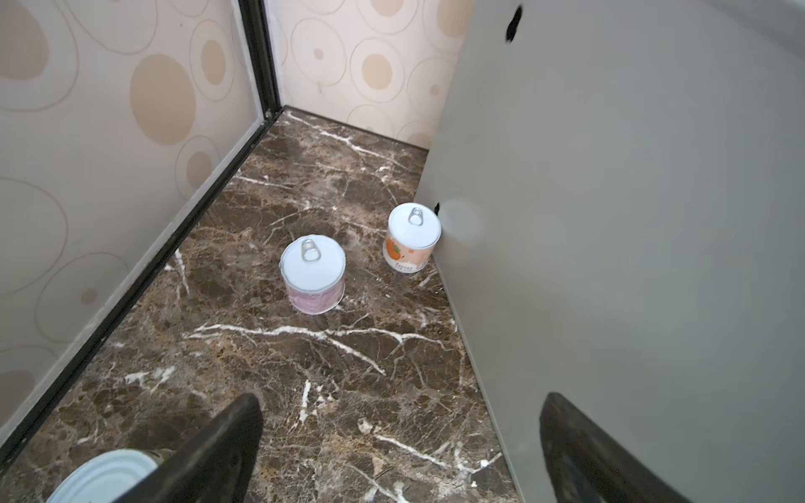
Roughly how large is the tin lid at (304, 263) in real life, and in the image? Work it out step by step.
True size ≈ 7.4 cm
Edges: (280, 263), (345, 263)
Apparent size = 345 - 280 = 65 px
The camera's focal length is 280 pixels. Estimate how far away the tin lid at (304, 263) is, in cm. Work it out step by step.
Depth = focal length × true size / apparent size = 280 × 7.4 / 65 = 31.9 cm
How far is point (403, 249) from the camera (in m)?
0.38
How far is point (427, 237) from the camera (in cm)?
38.8
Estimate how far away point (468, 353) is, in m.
0.37
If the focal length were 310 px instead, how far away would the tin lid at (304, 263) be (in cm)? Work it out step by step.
Depth = focal length × true size / apparent size = 310 × 7.4 / 65 = 35.3 cm
